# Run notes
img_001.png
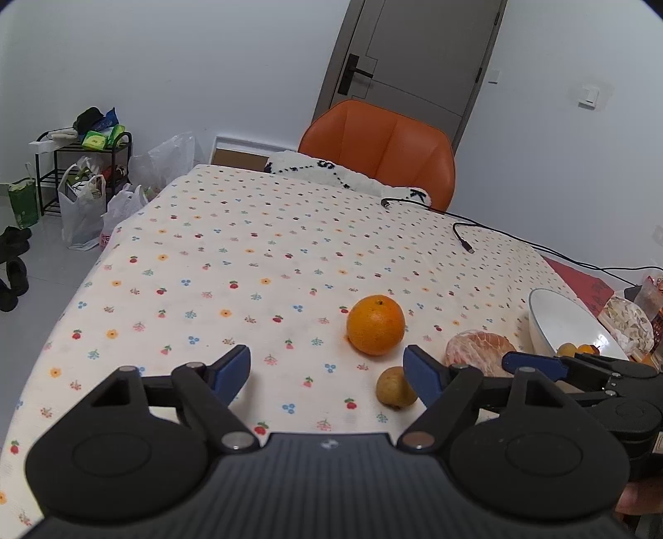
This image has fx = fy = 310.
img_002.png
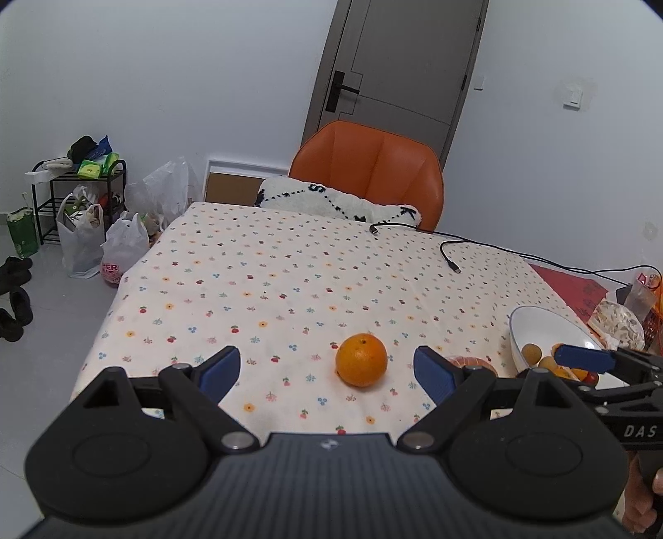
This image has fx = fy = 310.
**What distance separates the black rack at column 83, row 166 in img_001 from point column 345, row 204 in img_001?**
1577 millimeters

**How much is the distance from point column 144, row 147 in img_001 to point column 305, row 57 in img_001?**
1026 millimeters

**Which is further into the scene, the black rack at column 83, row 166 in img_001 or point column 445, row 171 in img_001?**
the black rack at column 83, row 166 in img_001

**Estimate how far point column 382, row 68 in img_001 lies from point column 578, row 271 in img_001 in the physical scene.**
1383 millimeters

